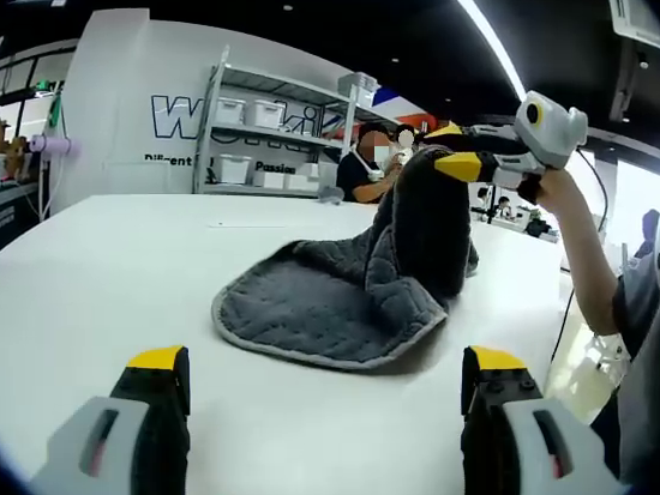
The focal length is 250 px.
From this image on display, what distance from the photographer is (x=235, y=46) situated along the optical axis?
2.081 m

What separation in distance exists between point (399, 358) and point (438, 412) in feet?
0.203

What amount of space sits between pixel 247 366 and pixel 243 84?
9.285ft

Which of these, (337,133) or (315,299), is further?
(337,133)

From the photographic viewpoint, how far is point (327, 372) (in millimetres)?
164

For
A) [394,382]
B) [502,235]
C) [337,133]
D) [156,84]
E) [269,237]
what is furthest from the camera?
[337,133]

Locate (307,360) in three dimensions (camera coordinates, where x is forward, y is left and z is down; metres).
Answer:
(0.170, 0.016, 0.082)

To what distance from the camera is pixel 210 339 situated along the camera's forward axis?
0.174m

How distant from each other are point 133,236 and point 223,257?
0.209 metres

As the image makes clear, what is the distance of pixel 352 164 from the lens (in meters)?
1.636

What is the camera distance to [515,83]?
209.8cm

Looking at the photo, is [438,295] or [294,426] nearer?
[294,426]

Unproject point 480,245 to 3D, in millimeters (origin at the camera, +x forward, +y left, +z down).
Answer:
(711, -485, -2)

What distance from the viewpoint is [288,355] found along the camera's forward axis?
0.563 feet

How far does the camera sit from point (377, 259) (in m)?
0.247

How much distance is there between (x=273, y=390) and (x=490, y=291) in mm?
348

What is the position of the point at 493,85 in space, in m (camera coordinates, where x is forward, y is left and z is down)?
(2.852, -2.703, -2.635)

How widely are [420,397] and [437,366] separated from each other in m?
0.042

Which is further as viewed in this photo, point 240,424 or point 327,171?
point 327,171

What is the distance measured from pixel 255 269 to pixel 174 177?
8.564 feet

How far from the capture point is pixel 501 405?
0.057 meters

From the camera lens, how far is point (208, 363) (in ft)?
0.487

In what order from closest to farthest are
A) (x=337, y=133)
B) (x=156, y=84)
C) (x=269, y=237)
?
(x=269, y=237) → (x=156, y=84) → (x=337, y=133)
